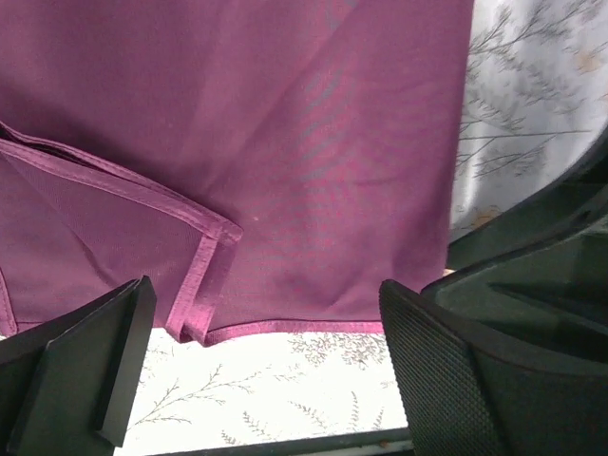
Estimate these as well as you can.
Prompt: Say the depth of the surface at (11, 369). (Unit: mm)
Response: 65 millimeters, roughly.

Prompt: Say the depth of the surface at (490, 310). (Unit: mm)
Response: 188 millimeters, roughly.

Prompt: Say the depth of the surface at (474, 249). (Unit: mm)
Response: 241 millimeters, roughly.

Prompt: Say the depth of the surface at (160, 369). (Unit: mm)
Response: 233 millimeters, roughly.

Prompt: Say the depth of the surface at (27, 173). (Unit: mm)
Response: 183 millimeters, roughly.

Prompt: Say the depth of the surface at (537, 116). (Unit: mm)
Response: 243 millimeters, roughly.

